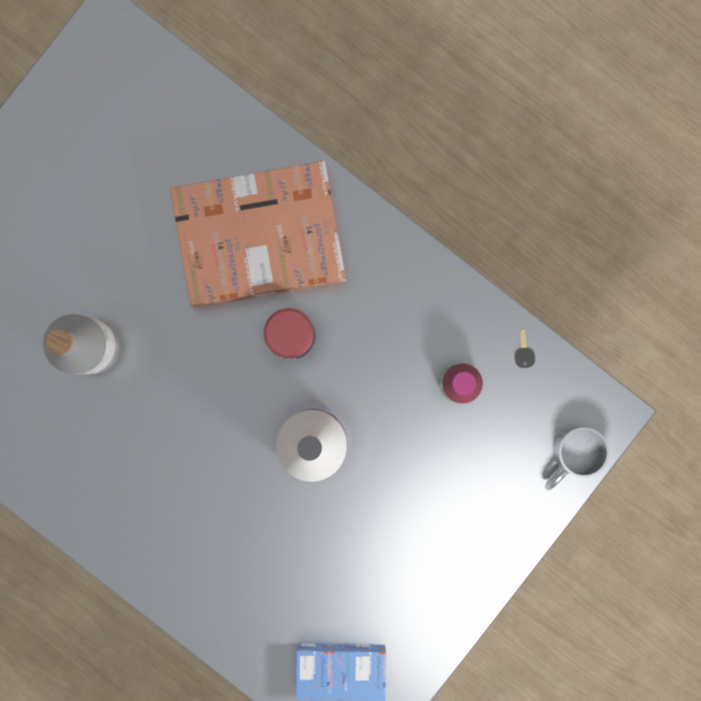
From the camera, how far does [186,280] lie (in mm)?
2499

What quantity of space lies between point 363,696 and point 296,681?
0.091 metres

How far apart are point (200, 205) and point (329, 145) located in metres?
0.810

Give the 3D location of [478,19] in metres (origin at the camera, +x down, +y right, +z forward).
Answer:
(-0.578, 0.224, 3.280)

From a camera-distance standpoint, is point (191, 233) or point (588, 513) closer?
point (191, 233)

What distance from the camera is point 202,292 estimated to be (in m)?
2.499

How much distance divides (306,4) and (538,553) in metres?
1.184

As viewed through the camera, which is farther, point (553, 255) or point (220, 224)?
point (553, 255)

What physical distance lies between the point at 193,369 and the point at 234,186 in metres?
0.261

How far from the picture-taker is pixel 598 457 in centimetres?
256.4

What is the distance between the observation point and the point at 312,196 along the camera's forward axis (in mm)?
2501

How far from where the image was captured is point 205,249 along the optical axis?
98.41 inches

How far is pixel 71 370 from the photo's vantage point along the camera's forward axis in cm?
237.5

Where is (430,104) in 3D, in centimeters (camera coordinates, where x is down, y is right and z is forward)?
(-43.0, 13.9, 327.8)

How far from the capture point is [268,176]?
2501mm

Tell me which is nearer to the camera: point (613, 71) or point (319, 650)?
point (319, 650)

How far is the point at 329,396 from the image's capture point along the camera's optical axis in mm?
2570
